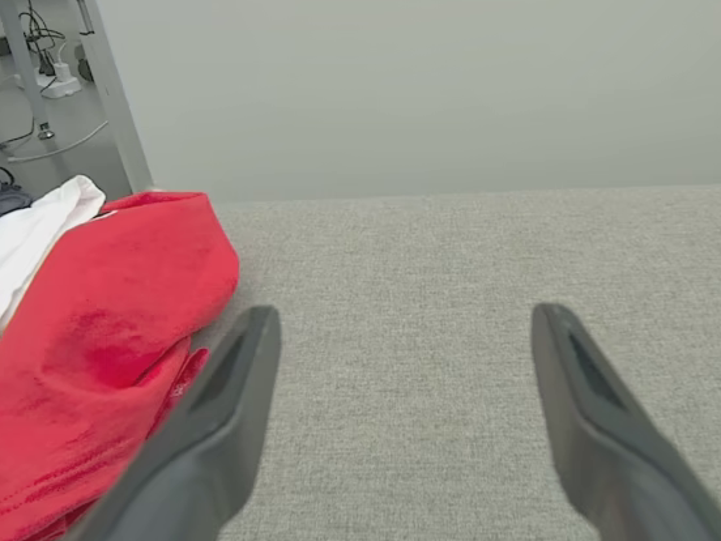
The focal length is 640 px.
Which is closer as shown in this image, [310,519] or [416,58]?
[310,519]

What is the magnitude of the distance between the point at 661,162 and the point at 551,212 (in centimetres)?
32.1

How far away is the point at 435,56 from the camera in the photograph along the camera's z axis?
2.067 feet

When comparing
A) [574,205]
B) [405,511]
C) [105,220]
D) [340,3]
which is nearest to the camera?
[405,511]

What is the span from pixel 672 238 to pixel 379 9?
36.6 cm

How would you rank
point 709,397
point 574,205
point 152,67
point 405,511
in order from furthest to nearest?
point 152,67 → point 574,205 → point 709,397 → point 405,511

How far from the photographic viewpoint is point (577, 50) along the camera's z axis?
61.1 centimetres

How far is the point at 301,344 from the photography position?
32.9 centimetres

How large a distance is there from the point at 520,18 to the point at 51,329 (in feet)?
1.675

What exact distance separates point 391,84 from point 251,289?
356 millimetres

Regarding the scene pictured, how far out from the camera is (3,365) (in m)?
0.254

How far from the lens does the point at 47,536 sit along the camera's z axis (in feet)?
0.798

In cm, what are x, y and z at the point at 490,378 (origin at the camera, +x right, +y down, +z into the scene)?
(6.1, 5.0, 29.6)

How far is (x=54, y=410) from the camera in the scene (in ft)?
0.809

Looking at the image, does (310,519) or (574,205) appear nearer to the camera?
(310,519)

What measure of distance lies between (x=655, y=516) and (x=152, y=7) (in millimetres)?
676

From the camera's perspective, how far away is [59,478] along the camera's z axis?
23.7 centimetres

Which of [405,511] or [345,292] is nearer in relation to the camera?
[405,511]

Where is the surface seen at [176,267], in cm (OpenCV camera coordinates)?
(-9.0, -0.2, 31.4)

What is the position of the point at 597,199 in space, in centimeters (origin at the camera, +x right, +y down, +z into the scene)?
(16.5, -5.0, 43.9)

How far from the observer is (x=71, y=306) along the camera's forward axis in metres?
0.267

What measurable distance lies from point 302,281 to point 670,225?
234 millimetres

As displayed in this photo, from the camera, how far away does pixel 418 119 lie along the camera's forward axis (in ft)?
2.202
